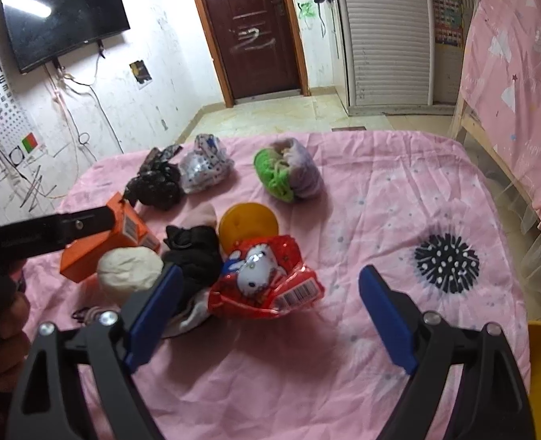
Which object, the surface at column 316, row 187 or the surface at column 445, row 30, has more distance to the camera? The surface at column 445, row 30.
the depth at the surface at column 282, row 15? ~175.8 centimetres.
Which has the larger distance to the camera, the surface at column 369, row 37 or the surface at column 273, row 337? The surface at column 369, row 37.
